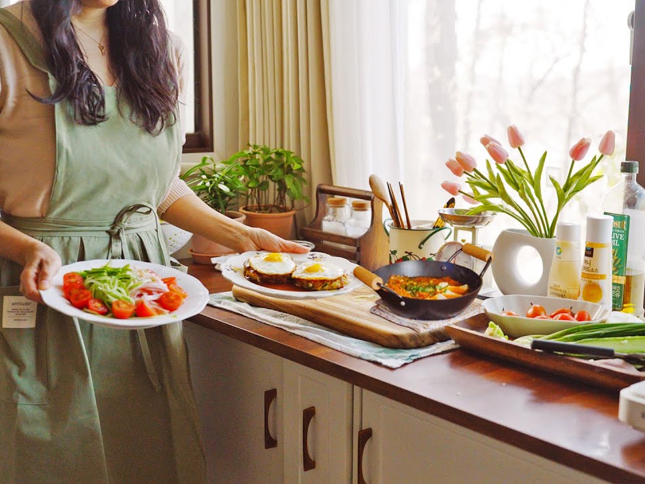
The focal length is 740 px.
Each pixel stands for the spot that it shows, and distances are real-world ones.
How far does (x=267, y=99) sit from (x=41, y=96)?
1.15 metres

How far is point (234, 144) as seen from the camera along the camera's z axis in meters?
2.78

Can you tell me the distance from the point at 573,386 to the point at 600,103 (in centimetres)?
86

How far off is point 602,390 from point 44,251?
41.4 inches

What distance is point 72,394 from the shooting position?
61.2 inches

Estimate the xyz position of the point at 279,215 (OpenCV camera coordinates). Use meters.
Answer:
(-0.14, -0.08, 2.35)

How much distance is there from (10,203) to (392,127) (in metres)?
1.13

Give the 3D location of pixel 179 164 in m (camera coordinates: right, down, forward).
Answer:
(-0.35, -0.19, 1.79)

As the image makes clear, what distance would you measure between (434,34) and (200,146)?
1.02 meters

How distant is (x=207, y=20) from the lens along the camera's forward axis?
106 inches

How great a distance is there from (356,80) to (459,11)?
14.5 inches

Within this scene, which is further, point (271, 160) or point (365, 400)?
point (271, 160)

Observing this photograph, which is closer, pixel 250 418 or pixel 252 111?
pixel 250 418

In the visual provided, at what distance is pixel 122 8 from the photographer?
65.5 inches

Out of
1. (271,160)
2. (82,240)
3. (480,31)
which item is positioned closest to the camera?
(82,240)

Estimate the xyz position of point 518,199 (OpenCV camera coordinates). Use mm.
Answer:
(621, -135, 2334)

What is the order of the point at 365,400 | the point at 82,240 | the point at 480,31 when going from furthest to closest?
the point at 480,31
the point at 82,240
the point at 365,400

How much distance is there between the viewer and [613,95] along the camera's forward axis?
1798mm

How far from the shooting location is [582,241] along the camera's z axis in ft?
6.72

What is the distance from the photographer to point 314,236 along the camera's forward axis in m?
2.26

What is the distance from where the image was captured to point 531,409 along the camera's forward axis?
1.15 meters

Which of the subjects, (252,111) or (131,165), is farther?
(252,111)

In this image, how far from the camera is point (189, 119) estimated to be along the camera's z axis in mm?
2797
